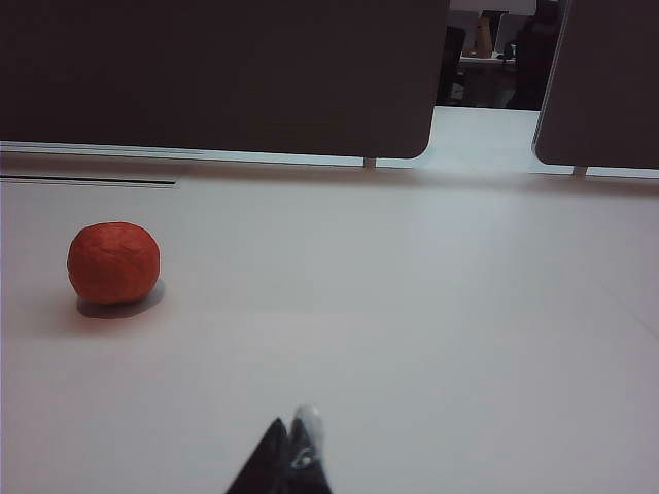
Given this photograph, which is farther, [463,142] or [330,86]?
[463,142]

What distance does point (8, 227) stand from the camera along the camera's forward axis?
55.1 cm

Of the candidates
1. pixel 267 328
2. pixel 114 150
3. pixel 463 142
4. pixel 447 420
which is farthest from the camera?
pixel 463 142

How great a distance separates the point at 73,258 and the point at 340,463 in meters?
0.273

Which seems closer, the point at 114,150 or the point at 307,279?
the point at 307,279

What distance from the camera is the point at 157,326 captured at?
0.400 m

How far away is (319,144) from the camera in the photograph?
32.16 inches

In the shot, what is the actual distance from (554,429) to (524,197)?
51.7 cm

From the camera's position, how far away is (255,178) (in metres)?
0.774

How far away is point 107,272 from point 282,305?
15.1 cm

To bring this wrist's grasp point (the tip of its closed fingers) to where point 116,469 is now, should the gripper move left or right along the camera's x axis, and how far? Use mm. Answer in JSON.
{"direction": "left", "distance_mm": 119}

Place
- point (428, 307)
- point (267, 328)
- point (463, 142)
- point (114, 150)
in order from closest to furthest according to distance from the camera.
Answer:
point (267, 328) → point (428, 307) → point (114, 150) → point (463, 142)

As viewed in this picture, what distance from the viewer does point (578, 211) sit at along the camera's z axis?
0.724 m

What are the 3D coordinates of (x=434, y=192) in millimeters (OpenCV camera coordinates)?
(161, -86, 765)

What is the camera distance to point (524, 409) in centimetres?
33.9

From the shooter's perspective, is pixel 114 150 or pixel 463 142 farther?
pixel 463 142

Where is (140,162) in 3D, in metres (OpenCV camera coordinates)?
(-0.336, -0.144, 0.810)

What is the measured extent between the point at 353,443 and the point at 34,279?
1.152 ft

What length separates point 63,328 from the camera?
0.389 meters

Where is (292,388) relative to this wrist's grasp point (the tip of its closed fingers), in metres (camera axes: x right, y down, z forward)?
(-0.022, 0.068, 0.248)

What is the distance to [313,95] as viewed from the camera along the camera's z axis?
0.771m

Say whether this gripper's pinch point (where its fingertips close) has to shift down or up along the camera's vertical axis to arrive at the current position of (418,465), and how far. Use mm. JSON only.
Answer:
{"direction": "down", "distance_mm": 99}

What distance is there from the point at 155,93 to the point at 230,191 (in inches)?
8.47

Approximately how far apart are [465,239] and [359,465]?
38.0 cm

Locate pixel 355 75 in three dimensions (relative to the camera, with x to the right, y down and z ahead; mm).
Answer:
(33, -274, 757)

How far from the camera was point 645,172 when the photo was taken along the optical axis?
0.952 metres

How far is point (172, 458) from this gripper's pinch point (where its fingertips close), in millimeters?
228
